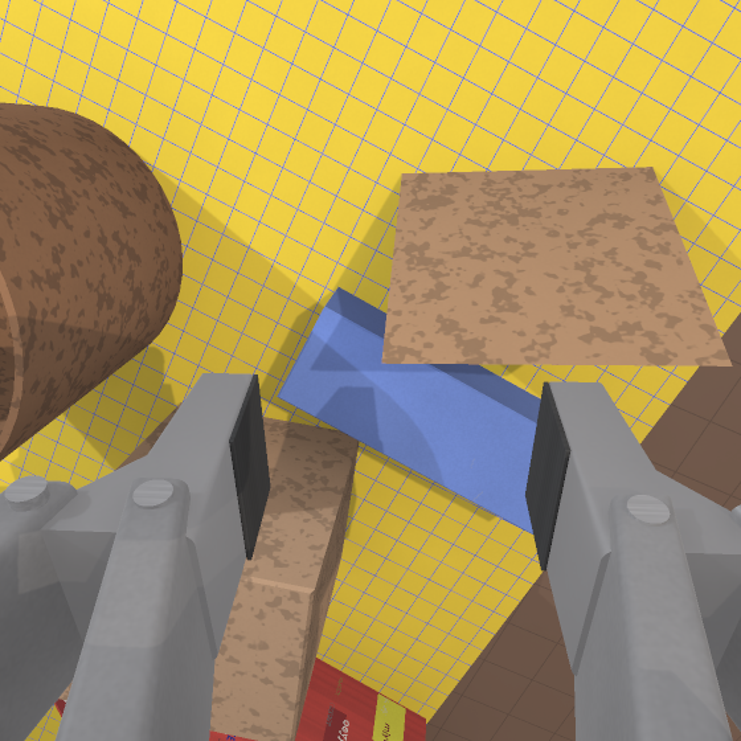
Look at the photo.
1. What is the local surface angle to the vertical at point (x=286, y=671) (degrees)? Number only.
90
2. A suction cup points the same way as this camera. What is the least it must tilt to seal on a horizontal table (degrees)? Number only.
22
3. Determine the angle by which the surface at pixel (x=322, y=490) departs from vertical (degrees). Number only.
0
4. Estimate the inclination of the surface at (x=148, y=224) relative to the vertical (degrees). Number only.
1
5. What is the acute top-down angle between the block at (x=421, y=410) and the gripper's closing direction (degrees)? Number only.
28
